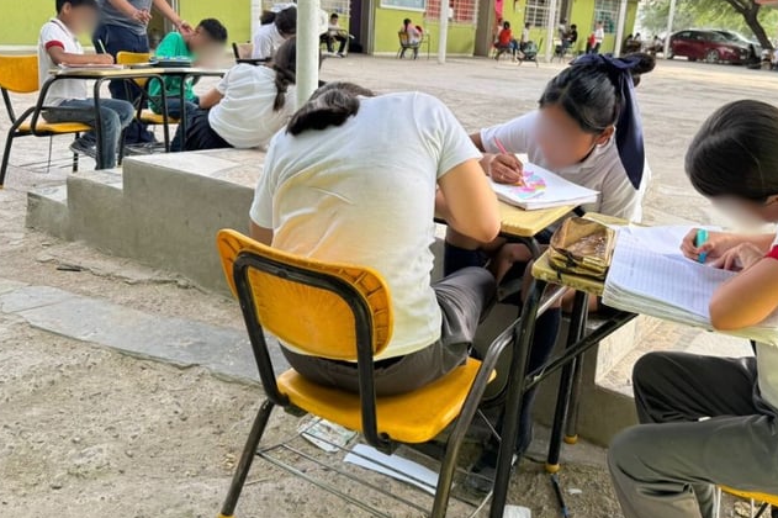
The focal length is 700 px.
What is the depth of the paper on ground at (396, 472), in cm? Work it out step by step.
Opposite edges: (349, 450), (437, 484)
True size ≈ 26.9 cm
Apparent size = √((437 - 349)² + (484 - 450)²) = 94 px
Distance = focal length · true size / apparent size = 700 · 26.9 / 94 = 200.3 cm
